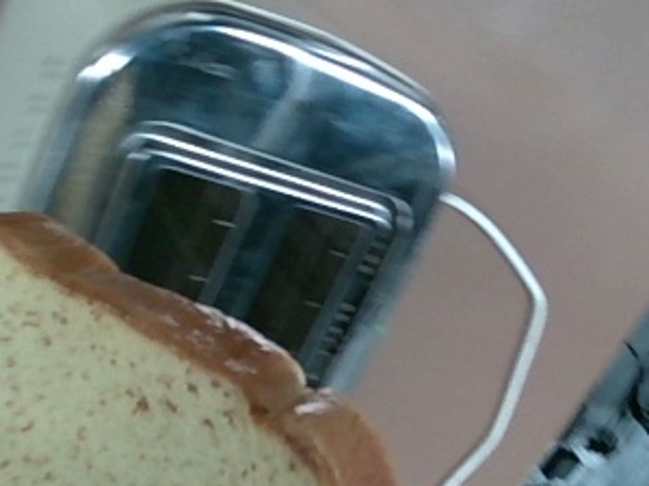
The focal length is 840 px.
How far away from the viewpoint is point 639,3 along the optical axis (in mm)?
562

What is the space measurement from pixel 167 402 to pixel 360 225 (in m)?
0.168

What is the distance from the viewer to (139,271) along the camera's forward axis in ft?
0.990

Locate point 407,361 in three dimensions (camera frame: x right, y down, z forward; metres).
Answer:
(0.064, 0.092, 0.637)

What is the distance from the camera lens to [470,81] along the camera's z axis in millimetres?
539

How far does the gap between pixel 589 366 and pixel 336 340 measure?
451 millimetres

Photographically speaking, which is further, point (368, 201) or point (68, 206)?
point (368, 201)

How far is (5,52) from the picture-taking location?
0.358m

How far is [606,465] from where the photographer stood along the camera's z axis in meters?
2.089

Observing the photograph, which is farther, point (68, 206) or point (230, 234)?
point (230, 234)

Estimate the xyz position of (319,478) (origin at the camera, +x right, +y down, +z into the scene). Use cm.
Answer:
(-0.1, 4.1, 14.5)

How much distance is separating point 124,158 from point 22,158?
4.1cm

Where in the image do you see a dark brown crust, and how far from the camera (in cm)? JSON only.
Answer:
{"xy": [193, 325], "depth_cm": 17.3}

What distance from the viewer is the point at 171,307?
179 millimetres

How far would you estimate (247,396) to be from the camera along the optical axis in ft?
0.511

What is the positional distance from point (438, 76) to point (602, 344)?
32.6 centimetres

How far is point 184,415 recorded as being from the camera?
0.166m

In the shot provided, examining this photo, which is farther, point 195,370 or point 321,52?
point 321,52
